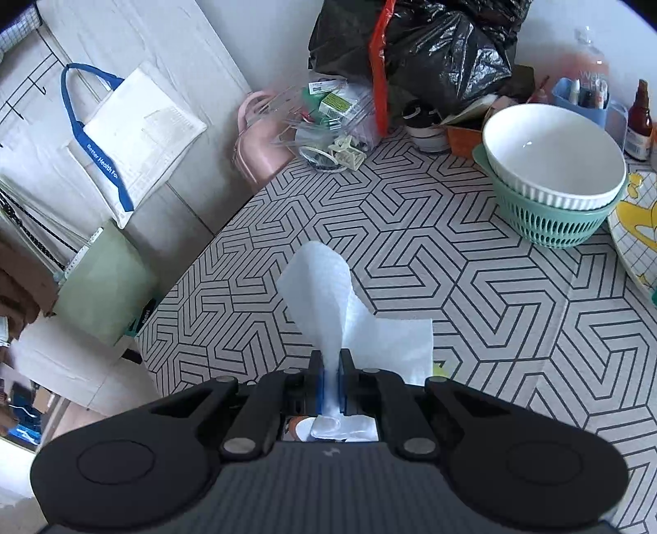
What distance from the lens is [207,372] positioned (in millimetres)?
346

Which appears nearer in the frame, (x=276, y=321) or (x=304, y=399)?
(x=304, y=399)

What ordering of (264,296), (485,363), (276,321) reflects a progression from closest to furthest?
1. (485,363)
2. (276,321)
3. (264,296)

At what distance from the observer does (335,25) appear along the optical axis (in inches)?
12.36

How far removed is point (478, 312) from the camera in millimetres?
255

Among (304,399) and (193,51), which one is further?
(193,51)

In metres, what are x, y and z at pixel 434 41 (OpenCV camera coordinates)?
(0.119, -0.277, 0.253)

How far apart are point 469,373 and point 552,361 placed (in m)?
0.07

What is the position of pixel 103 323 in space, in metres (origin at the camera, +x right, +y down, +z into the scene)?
(-0.539, 0.093, 0.578)

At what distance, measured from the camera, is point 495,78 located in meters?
0.26

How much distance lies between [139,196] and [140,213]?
9.8 cm

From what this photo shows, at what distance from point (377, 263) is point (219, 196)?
688 millimetres

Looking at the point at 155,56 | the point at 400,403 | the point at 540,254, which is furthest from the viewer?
the point at 155,56

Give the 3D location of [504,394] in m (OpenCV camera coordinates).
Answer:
(0.140, 0.088, 0.206)

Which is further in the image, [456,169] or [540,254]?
[456,169]

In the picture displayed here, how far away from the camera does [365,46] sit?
1.009 feet

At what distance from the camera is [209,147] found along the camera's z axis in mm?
760

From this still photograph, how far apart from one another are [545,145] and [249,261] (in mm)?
403

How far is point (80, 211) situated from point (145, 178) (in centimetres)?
19.6

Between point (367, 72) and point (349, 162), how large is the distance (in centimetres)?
14.3

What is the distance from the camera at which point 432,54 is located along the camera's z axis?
0.26 meters

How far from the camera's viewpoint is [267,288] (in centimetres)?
38.3

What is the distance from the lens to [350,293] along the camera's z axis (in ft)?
0.51
